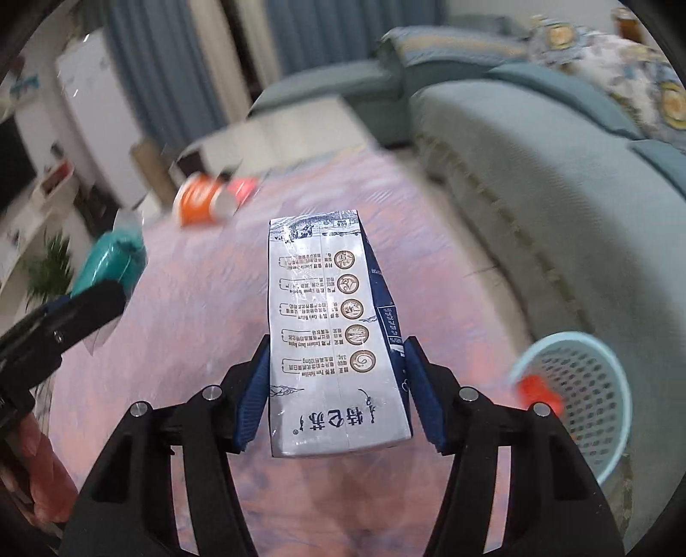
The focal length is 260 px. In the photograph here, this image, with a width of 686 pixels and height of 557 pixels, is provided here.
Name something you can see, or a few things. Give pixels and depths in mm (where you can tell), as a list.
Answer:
- white-and-navy carton (330, 339): 106 mm
- sofa (536, 180): 403 mm
- pale blue basket (600, 411)

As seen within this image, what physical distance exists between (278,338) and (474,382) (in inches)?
6.11

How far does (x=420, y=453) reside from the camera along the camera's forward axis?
151mm

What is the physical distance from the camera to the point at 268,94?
1.158 metres

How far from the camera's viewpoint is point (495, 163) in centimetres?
53.7

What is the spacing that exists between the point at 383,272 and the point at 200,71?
7.748 ft

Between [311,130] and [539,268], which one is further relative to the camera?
[311,130]

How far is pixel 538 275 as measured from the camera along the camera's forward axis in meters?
0.483

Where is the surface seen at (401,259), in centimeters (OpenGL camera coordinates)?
(6.1, 2.0, -26.6)

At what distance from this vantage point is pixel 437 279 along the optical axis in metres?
0.241

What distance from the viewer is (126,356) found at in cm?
25.7

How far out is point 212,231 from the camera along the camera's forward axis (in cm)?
38.6

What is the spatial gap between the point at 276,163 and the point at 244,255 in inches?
11.15

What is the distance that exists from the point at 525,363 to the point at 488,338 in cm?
19.0

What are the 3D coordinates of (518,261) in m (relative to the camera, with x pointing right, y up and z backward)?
(0.442, 0.042, -0.557)

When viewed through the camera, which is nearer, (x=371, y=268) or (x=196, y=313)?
(x=371, y=268)

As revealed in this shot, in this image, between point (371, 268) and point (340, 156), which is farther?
point (340, 156)

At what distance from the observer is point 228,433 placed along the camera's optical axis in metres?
0.059
